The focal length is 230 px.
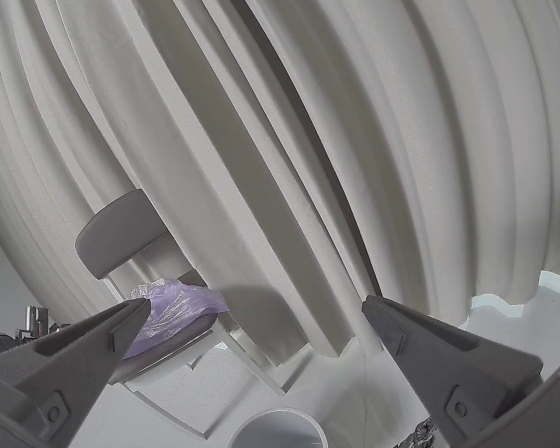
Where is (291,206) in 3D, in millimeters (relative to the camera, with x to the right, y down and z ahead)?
(24, -35, 456)

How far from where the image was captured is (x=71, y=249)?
0.837 meters

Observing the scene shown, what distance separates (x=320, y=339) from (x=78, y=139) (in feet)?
3.526

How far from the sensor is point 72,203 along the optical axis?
708 millimetres

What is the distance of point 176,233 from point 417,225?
595 mm

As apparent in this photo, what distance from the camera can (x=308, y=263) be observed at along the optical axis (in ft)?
1.926

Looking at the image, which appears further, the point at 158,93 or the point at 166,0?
the point at 158,93

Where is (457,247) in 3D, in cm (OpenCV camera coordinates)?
(40.1, 6.4, 45.4)

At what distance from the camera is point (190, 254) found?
22.78 inches

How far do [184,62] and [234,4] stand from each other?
0.150 m

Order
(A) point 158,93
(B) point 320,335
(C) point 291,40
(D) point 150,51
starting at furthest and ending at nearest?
(B) point 320,335, (A) point 158,93, (D) point 150,51, (C) point 291,40

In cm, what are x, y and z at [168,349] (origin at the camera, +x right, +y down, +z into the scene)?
(-26.2, 31.5, 49.1)

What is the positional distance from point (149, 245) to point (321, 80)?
80.5cm

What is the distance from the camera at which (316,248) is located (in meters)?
0.498

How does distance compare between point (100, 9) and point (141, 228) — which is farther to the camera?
point (141, 228)

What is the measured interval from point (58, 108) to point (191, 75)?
652 millimetres

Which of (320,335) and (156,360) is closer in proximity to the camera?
(156,360)

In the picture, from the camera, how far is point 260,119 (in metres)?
0.369

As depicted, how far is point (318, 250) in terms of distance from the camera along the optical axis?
50.1 centimetres

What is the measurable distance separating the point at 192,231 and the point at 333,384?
0.651 m

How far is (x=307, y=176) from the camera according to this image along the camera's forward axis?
397 millimetres

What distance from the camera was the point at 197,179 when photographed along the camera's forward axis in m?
0.534

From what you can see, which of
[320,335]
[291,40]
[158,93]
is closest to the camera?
[291,40]
